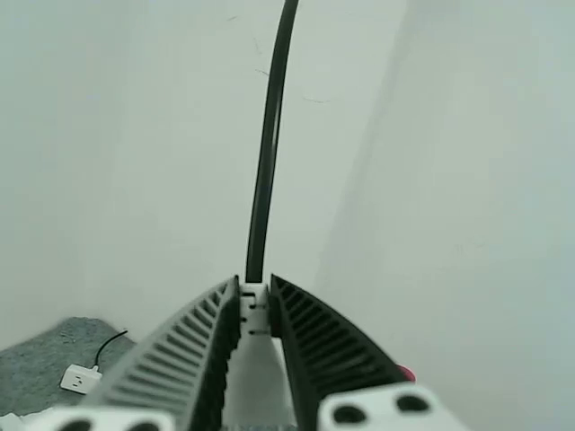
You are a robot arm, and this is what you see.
Give me the range from the camera to point (349, 42). Answer in centimetres. A rough figure will do. Just the number.
54
Report the depth value at point (92, 107). Answer in centimetres. A rough figure will do. Just the number.
58
what depth is point (141, 376) at
Answer in centimetres. A rough figure will do. Just the number.
8
Looking at this photo, would you say point (87, 303) is nearer to the camera than point (506, 174)? Reply YES or NO.
NO
Under 40 centimeters from the camera, point (249, 80)? Reply YES or NO.
NO
How far does the camera sit from point (234, 115) in centimetres? A rough figure will do. Just the number.
58
What is the distance between point (87, 303) and point (234, 115), measured point to point in centimetres? A rough figure will do. Just the number.
40
